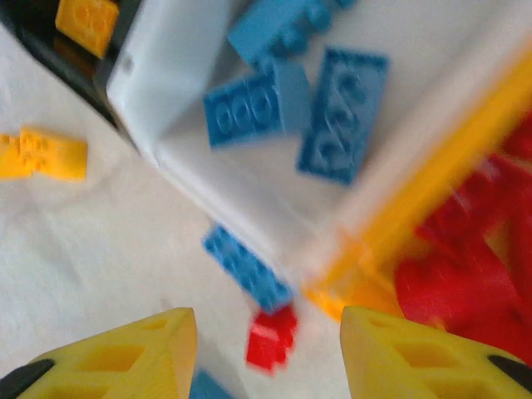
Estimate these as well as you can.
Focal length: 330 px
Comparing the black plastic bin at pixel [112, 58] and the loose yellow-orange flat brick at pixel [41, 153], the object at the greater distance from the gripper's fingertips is the loose yellow-orange flat brick.
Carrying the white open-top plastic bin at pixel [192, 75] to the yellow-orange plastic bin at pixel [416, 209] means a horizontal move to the right in the frame.
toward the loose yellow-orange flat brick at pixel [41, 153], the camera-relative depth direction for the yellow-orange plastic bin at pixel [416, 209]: farther
